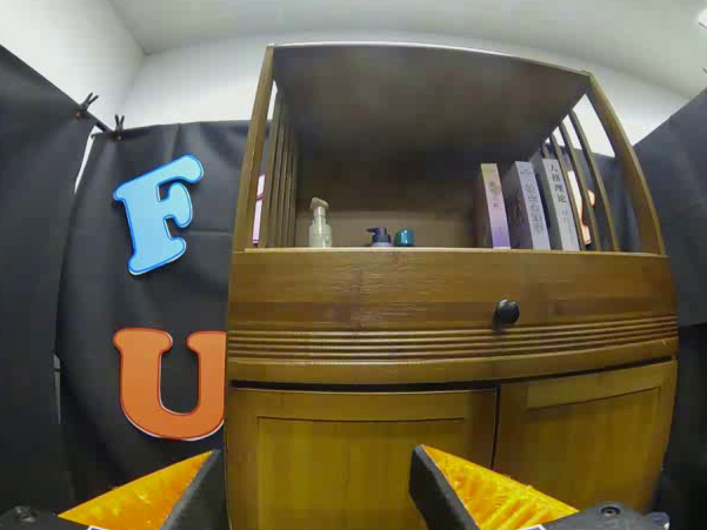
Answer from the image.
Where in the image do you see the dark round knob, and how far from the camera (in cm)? <506, 312>, 34.3 cm
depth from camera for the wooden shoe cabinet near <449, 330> 34.5 cm
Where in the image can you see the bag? not in frame
